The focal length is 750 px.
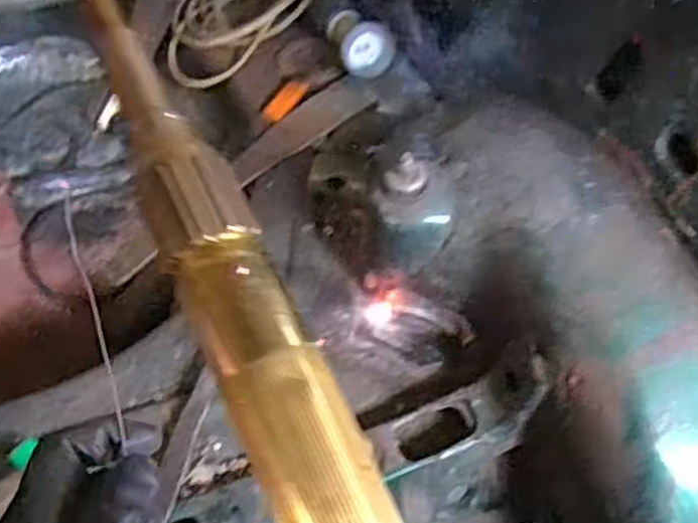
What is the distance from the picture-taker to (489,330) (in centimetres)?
64.0

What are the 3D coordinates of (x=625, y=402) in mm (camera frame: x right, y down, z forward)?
(212, 108, 547)

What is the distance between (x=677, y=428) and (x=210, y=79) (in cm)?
66.4

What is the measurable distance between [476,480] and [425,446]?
6.4 centimetres

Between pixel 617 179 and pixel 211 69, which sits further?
pixel 211 69

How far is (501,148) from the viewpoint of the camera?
658 mm

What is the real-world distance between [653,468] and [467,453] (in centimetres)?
15.2

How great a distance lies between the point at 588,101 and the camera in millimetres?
633

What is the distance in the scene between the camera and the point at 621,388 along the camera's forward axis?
54.9cm

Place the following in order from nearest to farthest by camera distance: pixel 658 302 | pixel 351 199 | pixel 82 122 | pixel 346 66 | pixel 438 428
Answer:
pixel 658 302 → pixel 438 428 → pixel 351 199 → pixel 346 66 → pixel 82 122

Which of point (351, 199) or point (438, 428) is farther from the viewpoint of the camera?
point (351, 199)

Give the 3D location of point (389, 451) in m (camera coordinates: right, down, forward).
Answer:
(0.037, 0.165, 0.632)

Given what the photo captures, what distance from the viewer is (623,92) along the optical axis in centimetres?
59.4

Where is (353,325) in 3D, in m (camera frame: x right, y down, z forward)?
(0.007, 0.063, 0.718)

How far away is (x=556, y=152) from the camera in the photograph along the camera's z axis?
635 mm

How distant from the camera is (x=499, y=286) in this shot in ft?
2.006

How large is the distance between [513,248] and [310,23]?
1.633 feet

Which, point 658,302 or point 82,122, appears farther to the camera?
point 82,122

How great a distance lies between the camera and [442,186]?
0.642 metres

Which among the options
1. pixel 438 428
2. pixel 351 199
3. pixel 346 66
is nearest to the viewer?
pixel 438 428

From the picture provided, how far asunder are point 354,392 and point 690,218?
1.063 ft

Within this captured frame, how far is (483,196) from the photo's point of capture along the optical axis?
62.9 centimetres

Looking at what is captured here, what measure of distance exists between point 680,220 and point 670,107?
0.086 metres
